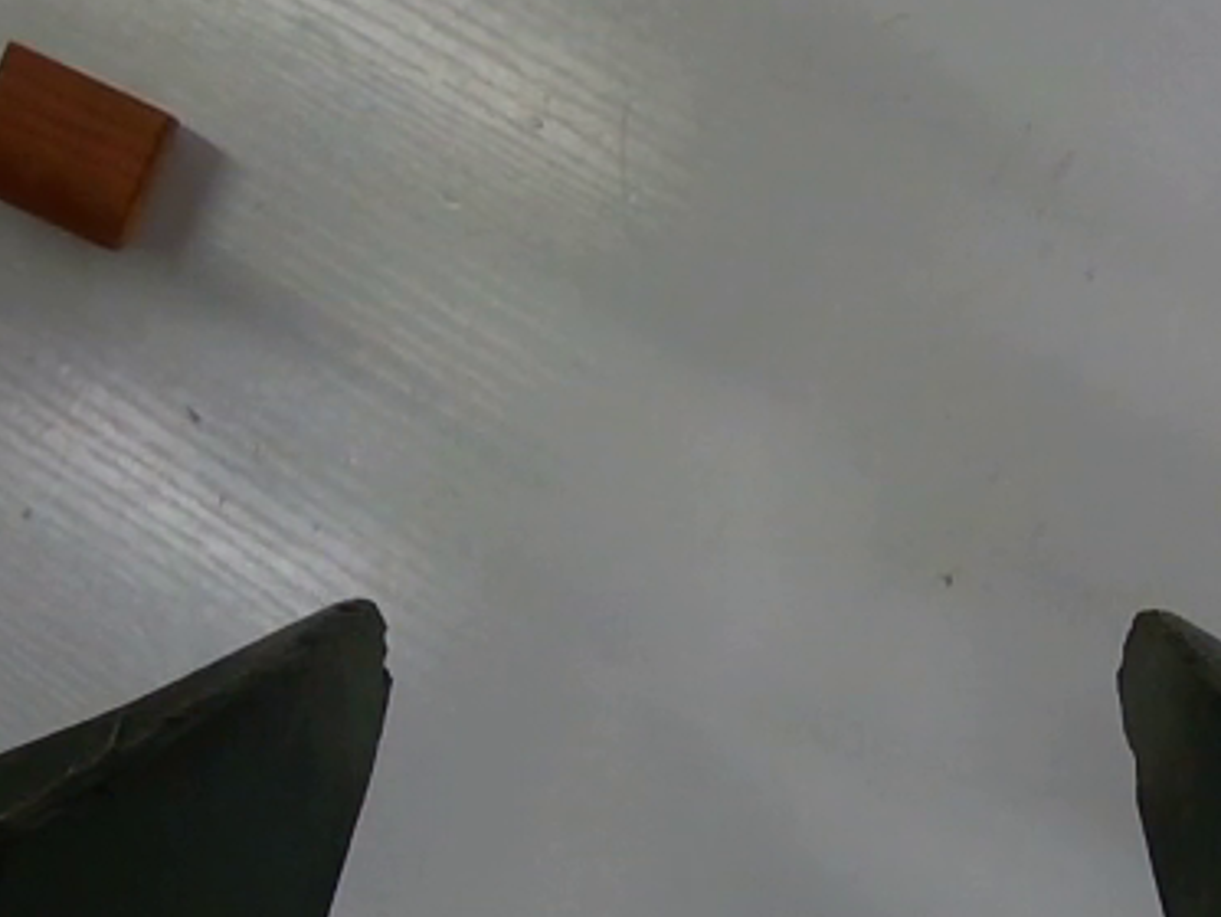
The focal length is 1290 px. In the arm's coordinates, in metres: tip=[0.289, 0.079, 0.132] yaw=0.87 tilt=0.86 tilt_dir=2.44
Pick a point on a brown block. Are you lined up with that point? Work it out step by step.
Brown block: pixel (67, 149)
Where the gripper would land if it went straight down: (779, 554)
Error right in the image ~ -0.140 m
Error up in the image ~ 0.082 m
Image right, in the arm's axes = (cos(yaw), sin(yaw)) = (cos(0.87), sin(0.87)) = (0.645, 0.764)
Image up, in the arm's axes = (-sin(yaw), cos(yaw)) = (-0.764, 0.645)
Move = error right * image right + error up * image up = -0.140 * (0.645, 0.764) + 0.082 * (-0.764, 0.645) = (-0.153, -0.054) m
New position = tip + move = (0.289, 0.079) + (-0.153, -0.054) = (0.136, 0.025) m
Length of the move = sqrt((-0.153)**2 + (-0.054)**2) = 0.162 m
Lined up (within 0.02 m)? 0.162 >= 0.02, so no
